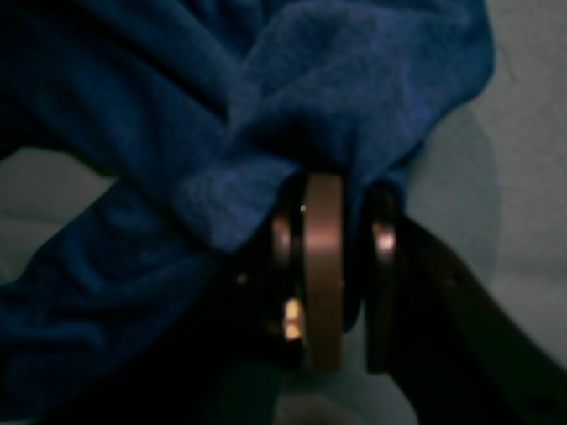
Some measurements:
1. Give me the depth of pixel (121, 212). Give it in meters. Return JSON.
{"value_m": 0.235}
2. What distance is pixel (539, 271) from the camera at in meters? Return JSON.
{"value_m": 0.147}
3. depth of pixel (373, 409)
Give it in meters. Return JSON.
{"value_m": 0.178}
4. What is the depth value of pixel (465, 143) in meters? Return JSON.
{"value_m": 0.165}
